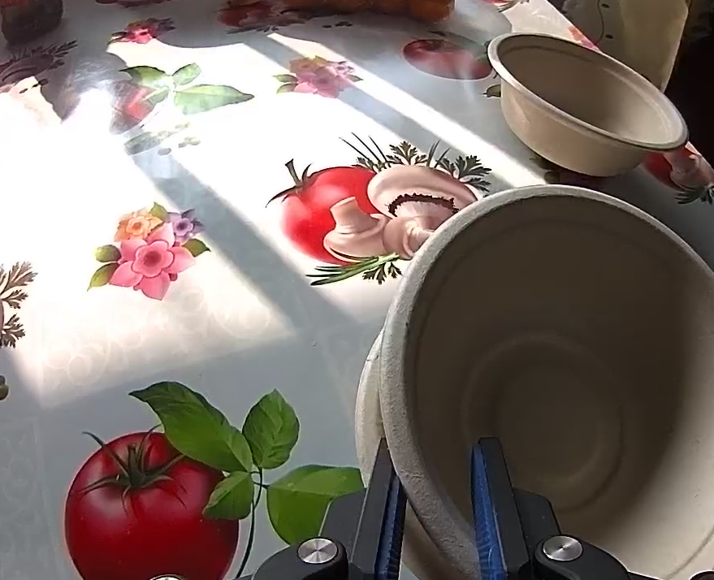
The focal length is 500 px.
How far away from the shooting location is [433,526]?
97 mm

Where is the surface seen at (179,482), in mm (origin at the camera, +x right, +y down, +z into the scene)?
(-67, 68, 165)

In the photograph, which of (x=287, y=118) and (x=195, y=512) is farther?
(x=287, y=118)

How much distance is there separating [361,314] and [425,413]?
3.09 inches

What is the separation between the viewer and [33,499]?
152mm

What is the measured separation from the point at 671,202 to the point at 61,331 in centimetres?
36.0

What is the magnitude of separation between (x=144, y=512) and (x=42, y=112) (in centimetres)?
28.2

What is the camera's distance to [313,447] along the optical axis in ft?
0.580

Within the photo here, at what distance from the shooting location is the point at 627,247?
0.152 metres

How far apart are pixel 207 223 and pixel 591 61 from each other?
276mm

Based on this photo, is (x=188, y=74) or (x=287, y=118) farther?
(x=188, y=74)

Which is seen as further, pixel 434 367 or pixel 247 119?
pixel 247 119

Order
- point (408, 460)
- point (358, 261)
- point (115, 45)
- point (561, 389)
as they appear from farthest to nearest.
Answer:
point (115, 45), point (358, 261), point (561, 389), point (408, 460)

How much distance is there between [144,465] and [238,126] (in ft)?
0.645

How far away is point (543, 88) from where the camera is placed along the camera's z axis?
30.8 centimetres

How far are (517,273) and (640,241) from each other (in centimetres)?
4.6

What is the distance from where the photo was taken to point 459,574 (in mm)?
94

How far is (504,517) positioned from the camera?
8.3 cm

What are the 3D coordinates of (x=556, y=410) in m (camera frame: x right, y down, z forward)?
(0.070, 0.043, 0.163)

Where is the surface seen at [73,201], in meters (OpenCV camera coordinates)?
(-0.156, -0.049, 0.238)

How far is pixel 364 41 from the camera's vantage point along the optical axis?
35.7 centimetres

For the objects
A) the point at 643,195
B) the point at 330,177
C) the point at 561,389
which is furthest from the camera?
the point at 643,195

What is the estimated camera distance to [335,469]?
0.172 metres
